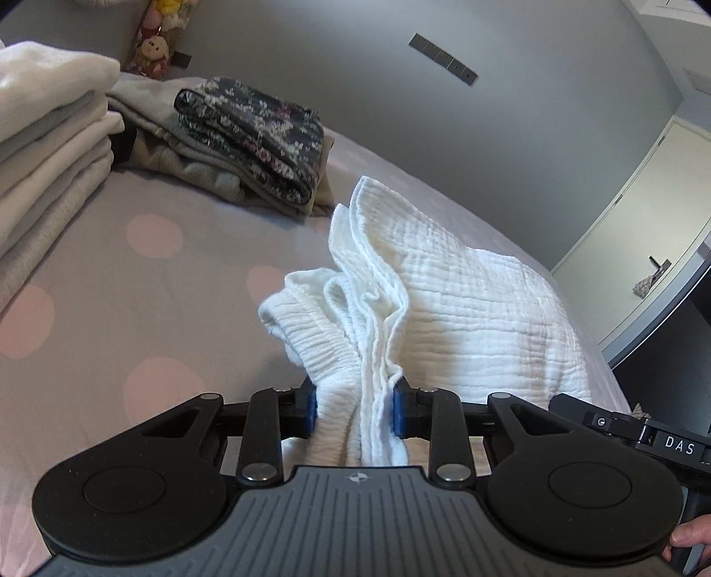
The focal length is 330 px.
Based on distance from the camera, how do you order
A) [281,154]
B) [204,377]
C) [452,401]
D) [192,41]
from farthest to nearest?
[192,41]
[281,154]
[204,377]
[452,401]

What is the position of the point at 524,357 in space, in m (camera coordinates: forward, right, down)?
(0.161, 0.090, 0.032)

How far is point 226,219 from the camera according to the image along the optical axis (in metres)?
0.397

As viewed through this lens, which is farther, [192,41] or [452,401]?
[192,41]

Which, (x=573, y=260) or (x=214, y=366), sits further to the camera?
(x=573, y=260)

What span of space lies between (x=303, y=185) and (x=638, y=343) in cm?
226.3

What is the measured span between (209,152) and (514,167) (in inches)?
80.74

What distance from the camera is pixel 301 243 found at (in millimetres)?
452

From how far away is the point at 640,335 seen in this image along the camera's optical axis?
5.082ft

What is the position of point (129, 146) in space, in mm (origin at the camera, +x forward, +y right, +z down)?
(327, -301, -200)

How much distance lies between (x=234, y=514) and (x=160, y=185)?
44.5cm

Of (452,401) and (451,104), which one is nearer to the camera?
(452,401)

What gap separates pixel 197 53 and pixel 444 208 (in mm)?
1660

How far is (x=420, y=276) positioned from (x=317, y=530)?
0.128m

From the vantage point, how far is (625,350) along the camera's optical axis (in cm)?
162.6

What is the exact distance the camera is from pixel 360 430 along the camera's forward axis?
0.113 metres

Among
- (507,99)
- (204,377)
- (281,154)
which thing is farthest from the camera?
(507,99)

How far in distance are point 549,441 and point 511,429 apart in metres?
0.011

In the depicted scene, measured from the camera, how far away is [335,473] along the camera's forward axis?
0.199 feet

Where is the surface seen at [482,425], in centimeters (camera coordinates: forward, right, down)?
(8.8, 3.7, 3.8)

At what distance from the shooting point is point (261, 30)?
4.285 ft

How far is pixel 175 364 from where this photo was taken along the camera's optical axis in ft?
0.791

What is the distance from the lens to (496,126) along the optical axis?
1714 millimetres
